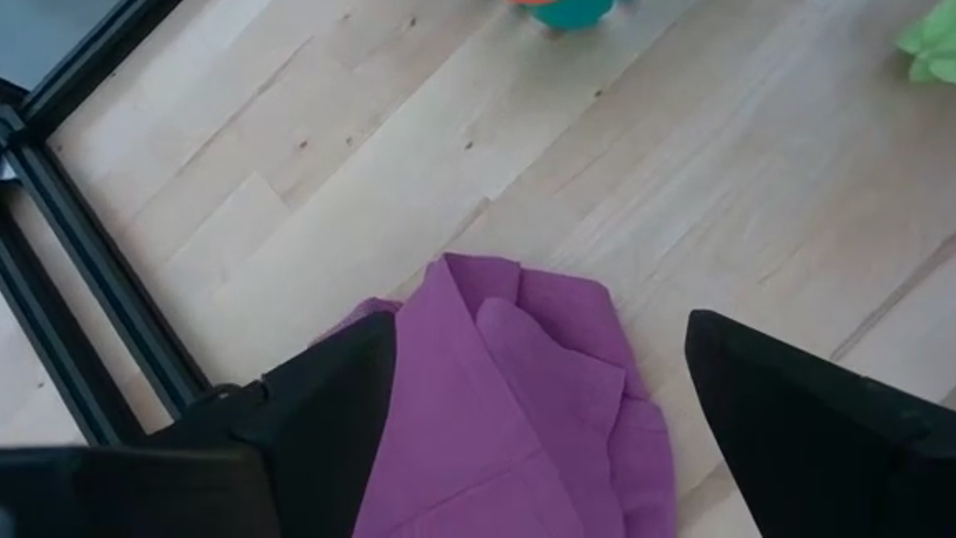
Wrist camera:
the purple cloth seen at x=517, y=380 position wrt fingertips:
0.1 cm to the left, 8.2 cm down, 10.7 cm forward
